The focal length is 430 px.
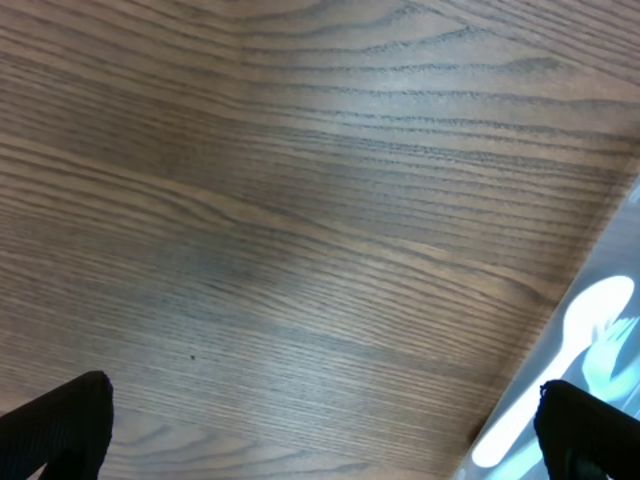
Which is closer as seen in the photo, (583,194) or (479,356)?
(583,194)

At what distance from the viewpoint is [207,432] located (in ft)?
0.952

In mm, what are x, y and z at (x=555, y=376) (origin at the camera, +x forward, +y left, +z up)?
(287, -159, -92)

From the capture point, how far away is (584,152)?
24.5 centimetres

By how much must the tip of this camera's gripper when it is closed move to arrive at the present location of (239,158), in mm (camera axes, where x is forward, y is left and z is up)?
(141, 45, 78)

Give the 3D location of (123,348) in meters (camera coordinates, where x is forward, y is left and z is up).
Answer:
(0.267, 0.121, -0.067)

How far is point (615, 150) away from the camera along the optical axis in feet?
0.807

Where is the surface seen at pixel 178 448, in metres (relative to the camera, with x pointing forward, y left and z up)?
(0.293, 0.096, -0.141)

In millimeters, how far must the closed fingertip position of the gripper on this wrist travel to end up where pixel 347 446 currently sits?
233

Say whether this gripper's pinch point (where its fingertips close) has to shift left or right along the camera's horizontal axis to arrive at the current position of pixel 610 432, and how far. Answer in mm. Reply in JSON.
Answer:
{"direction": "right", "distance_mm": 48}

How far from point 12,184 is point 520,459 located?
0.369 meters

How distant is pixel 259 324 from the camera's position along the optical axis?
268 mm

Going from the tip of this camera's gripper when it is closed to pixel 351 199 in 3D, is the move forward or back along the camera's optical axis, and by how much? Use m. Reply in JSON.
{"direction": "forward", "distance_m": 0.151}

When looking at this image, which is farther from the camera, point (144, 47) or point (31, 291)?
point (31, 291)

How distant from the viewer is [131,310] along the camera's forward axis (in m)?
0.260

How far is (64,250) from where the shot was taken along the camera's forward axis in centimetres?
24.6

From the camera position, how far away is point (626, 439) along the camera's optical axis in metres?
0.067

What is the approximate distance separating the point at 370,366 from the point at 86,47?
9.48 inches

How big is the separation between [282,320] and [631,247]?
22.2 centimetres

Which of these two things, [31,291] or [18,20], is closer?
[18,20]

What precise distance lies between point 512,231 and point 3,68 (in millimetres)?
288

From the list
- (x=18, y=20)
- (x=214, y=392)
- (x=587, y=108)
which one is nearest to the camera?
(x=18, y=20)

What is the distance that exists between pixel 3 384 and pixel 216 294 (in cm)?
14.8

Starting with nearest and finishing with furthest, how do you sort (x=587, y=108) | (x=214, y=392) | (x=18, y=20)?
(x=18, y=20) < (x=587, y=108) < (x=214, y=392)

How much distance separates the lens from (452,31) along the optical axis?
222 millimetres

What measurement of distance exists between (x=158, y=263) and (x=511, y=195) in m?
0.209

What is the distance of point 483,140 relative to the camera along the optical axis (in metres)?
0.240
